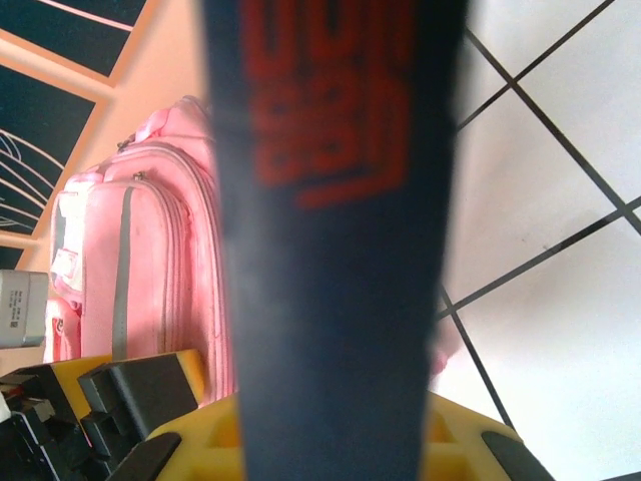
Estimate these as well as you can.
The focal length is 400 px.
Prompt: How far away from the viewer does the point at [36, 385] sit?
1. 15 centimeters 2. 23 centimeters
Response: 2.

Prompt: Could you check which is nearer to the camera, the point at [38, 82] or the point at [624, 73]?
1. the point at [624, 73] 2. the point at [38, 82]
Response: 1.

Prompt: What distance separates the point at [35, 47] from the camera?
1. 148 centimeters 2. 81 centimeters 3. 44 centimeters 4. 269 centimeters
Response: 3.

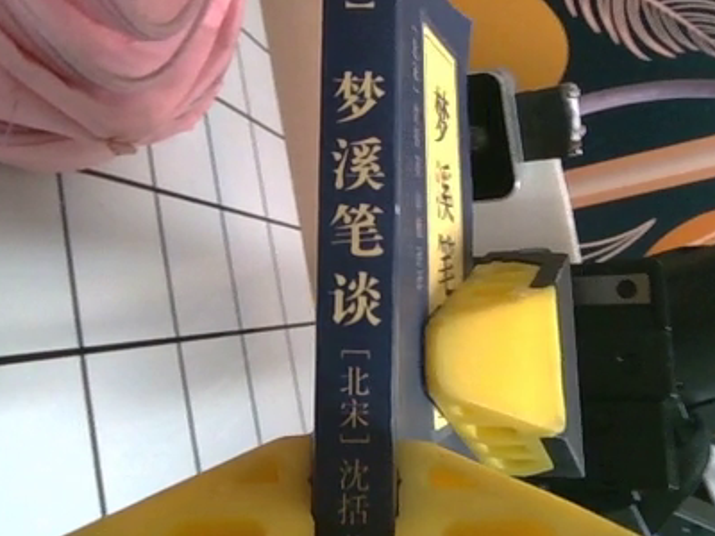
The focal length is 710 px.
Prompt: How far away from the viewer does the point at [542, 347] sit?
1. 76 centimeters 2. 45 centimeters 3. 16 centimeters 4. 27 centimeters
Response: 3.

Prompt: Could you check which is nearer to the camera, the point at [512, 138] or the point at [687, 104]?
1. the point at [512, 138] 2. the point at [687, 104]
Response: 1.

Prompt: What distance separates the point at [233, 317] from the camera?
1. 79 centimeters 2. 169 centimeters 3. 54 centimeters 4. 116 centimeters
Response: 3.

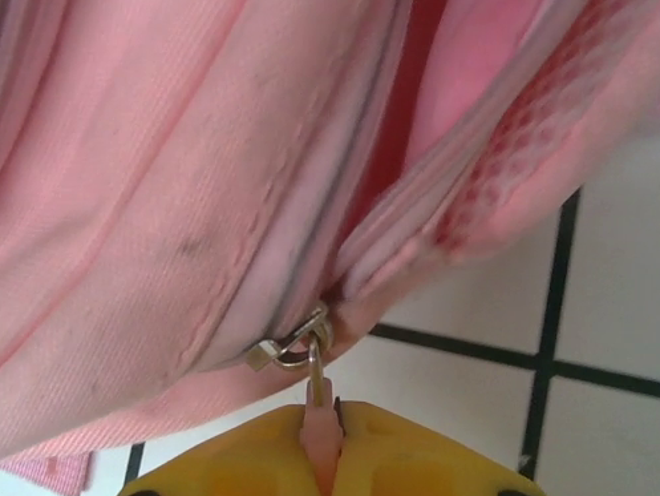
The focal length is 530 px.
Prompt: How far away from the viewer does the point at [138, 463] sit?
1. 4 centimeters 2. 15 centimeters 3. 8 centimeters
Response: 2.

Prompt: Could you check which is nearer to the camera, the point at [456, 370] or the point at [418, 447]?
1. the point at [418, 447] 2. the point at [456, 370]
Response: 1.

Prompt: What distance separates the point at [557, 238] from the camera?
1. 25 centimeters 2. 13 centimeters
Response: 2.

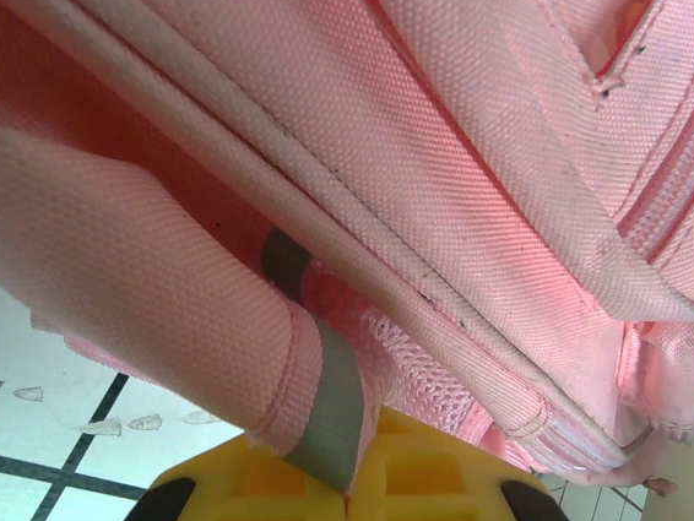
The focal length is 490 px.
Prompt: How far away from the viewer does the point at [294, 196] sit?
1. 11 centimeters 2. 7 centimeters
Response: 2.

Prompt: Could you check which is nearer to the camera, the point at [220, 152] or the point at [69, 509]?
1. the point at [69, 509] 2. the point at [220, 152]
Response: 2.

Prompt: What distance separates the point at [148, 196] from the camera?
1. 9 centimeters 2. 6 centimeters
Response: 2.

